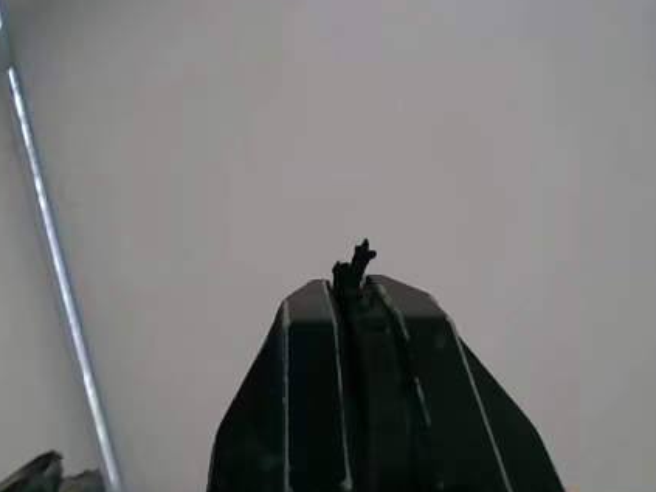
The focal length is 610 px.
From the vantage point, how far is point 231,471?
0.205ft

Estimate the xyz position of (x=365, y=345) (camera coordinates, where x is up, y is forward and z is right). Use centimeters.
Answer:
(-1.2, 7.6, 0.4)

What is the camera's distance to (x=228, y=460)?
6.3cm

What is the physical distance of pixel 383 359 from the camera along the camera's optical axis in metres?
0.074

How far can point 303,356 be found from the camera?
73 mm

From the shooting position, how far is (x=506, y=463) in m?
0.064

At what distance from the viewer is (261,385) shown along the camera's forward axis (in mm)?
70

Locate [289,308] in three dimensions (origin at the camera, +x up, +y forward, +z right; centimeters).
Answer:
(-0.8, 8.2, -0.5)

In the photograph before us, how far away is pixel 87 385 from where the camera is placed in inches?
39.76

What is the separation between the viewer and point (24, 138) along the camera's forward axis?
99.7 centimetres

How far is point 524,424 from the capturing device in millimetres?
68
